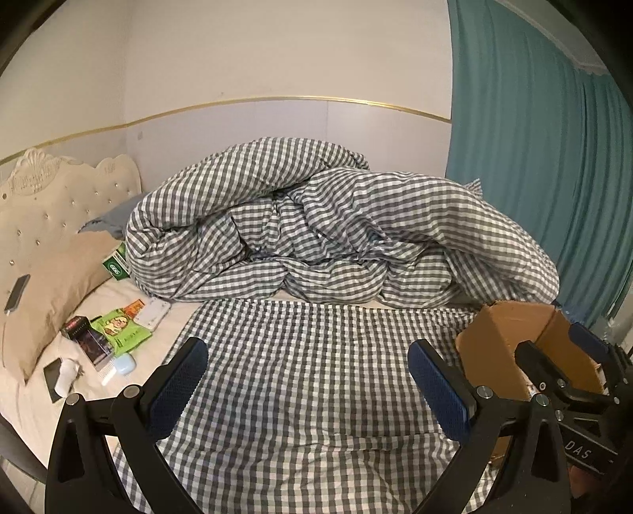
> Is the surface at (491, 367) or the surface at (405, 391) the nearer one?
surface at (491, 367)
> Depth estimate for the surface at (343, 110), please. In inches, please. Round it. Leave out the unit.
43
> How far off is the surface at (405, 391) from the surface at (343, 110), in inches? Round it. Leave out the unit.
51
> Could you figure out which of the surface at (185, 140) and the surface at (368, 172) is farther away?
surface at (185, 140)
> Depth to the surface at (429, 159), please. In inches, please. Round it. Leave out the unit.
47
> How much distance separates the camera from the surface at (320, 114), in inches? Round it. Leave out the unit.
44
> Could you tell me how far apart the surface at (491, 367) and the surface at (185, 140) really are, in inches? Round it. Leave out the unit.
66
